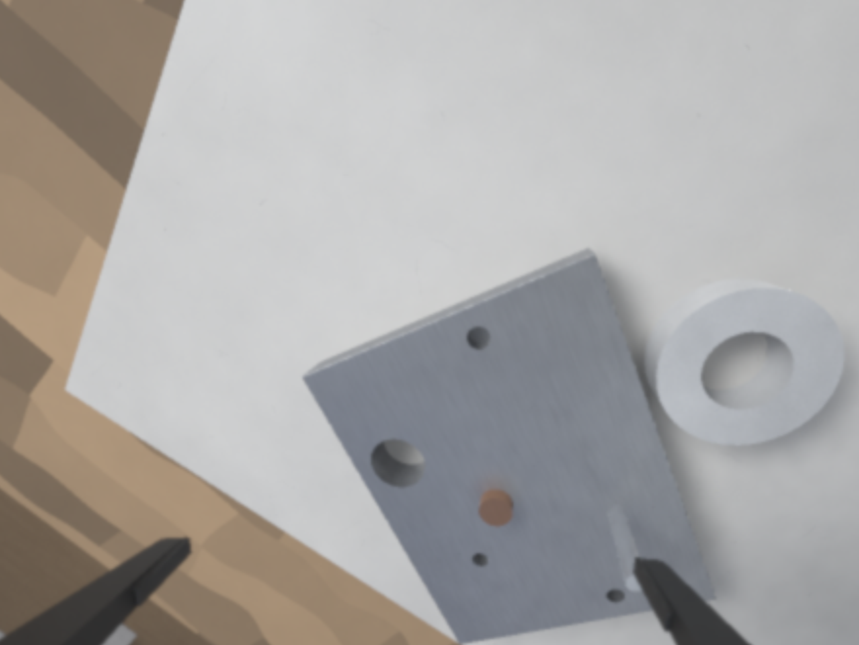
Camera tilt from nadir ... 20°
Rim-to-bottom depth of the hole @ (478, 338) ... 0.008 meters
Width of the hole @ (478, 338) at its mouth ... 0.010 meters
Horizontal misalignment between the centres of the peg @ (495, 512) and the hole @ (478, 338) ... 0.082 meters
